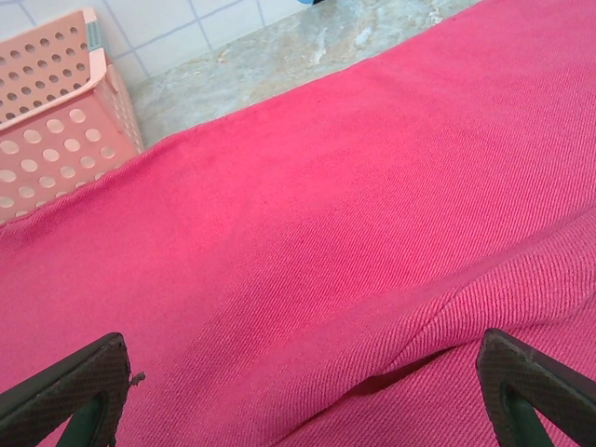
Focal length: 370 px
The surface at column 249, row 94 is at a depth of 33 centimetres.
The surface at column 312, row 425 is at a depth of 14 centimetres.
The surface at column 425, row 97 is at a depth of 26 centimetres.
The surface at column 576, row 244 is at a depth of 15 centimetres.
The surface at column 517, row 74 is at a depth of 26 centimetres.
The surface at column 76, row 115 is at a depth of 23 centimetres.
The distance from the camera to the surface at column 555, row 293 comes out to 14 centimetres.
The surface at column 312, row 425 and the surface at column 576, row 244 sit about 13 centimetres from each other.
